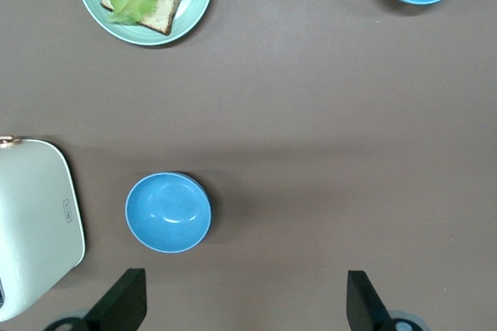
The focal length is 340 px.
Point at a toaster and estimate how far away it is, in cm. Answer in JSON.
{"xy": [34, 238], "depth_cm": 47.2}
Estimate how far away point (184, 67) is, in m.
0.535
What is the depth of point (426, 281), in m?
0.616
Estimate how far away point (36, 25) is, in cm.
52.2
